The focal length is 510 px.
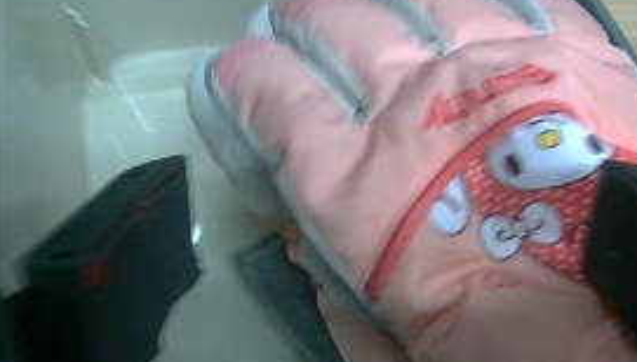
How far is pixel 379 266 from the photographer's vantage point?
4.30 inches

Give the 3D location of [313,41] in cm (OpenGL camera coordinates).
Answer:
(-0.1, 3.6, -13.2)

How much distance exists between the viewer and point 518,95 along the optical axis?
110 mm

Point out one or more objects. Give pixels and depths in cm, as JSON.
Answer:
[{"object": "glove", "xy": [457, 196], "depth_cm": 10.8}]

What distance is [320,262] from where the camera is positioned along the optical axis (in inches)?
4.95

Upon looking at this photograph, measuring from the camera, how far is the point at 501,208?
10.7 cm

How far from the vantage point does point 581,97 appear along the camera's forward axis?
0.366 ft

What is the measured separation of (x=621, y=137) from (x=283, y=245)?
0.13m

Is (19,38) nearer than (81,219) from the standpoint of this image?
No

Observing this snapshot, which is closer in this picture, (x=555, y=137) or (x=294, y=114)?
(x=555, y=137)

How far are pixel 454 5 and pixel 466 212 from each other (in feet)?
0.19

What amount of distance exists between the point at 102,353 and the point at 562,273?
7.6cm

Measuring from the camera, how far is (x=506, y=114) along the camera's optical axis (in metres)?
0.11

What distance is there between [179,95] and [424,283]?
157 millimetres

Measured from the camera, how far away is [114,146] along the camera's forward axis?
211 mm

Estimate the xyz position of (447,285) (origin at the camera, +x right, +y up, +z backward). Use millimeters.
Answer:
(28, -22, -107)

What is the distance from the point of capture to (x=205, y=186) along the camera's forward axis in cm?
20.9

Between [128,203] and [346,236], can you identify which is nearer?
[128,203]
